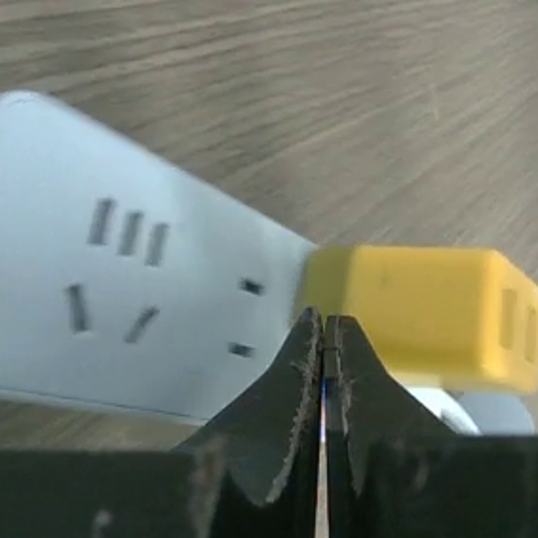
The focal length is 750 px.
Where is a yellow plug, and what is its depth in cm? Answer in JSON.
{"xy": [449, 318], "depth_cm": 15.0}
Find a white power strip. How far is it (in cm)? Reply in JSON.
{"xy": [40, 261], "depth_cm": 10.9}
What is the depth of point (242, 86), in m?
0.19
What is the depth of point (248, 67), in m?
0.20
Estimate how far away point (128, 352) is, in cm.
12.4
